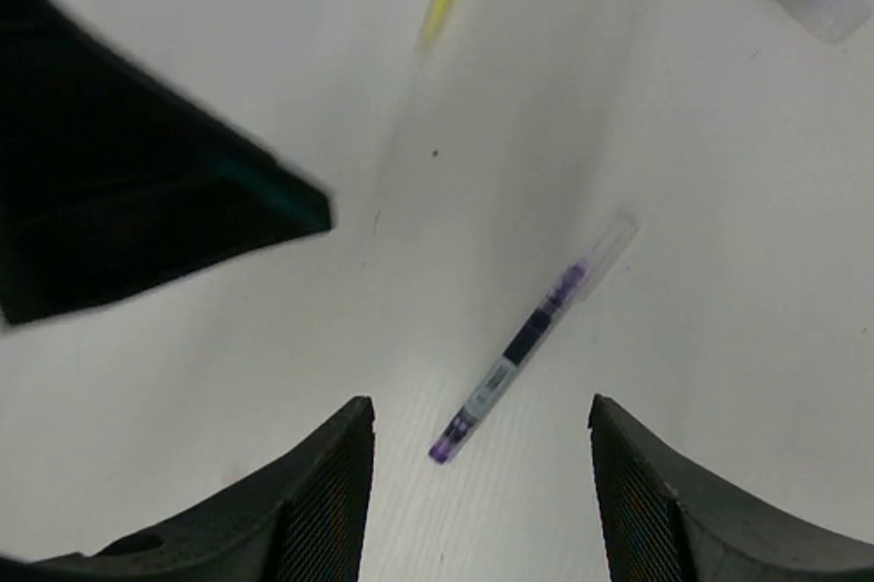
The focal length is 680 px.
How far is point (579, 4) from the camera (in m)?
0.331
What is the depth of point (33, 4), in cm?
13.4
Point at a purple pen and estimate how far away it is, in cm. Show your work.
Pixel: (582, 275)
Edges: (432, 458), (629, 218)
Span in pixels = √((629 − 432)² + (458 − 218)²) = 310 px
Actual span ≈ 14.4 cm
Distance from the camera = focal length × actual span / span in pixels = 680 × 14.4 / 310 = 31.6 cm
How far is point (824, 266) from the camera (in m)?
0.288
